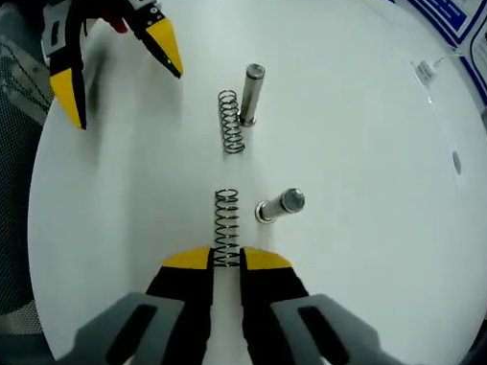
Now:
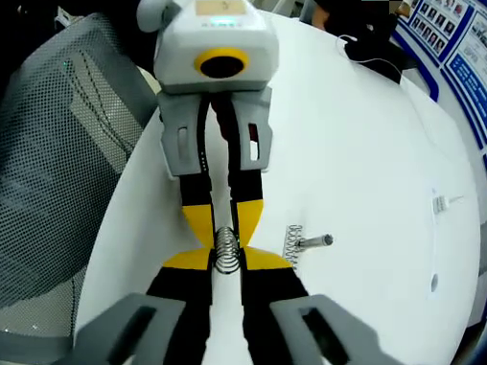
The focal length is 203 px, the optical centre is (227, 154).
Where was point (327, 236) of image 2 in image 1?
[250, 67]
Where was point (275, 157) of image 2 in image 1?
[188, 46]
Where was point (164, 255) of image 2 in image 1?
[80, 181]
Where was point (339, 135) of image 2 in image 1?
[267, 16]
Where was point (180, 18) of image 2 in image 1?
moved
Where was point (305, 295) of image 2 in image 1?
on the gripper
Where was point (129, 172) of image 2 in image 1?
[50, 117]
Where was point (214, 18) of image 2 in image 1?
moved
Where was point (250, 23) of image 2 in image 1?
moved
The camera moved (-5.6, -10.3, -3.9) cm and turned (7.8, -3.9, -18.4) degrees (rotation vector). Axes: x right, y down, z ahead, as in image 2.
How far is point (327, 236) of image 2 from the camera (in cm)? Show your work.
Match in image 1: (250, 67)
Lens distortion: too large to triangulate
Depth ~ 15.8 cm
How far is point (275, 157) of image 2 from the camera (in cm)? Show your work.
Match in image 1: (188, 46)
Lens distortion: too large to triangulate
Depth ~ 25.8 cm
